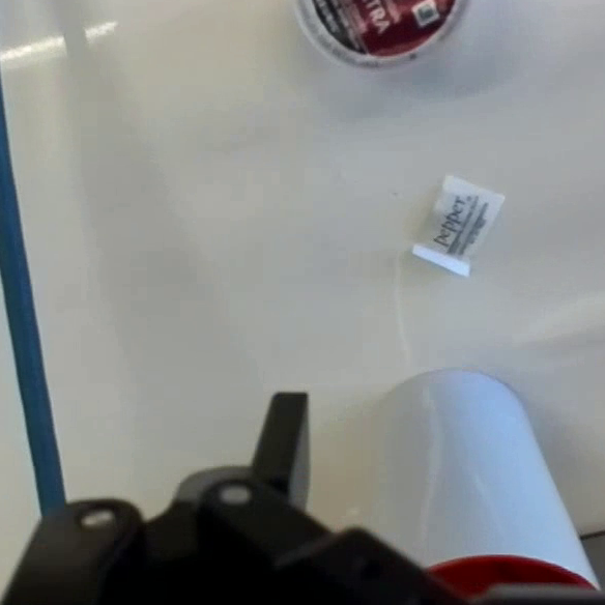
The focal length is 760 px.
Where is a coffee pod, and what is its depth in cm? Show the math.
Pixel: (382, 4)
Opposite edges: (303, 18), (456, 18)
Apparent size = 456 − 303 = 153 px
Physical size ≈ 4.2 cm
Depth = focal length × physical size / apparent size = 760 × 4.2 / 153 = 20.9 cm
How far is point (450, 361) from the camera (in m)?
0.338
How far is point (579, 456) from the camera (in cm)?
37.3
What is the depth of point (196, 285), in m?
0.313
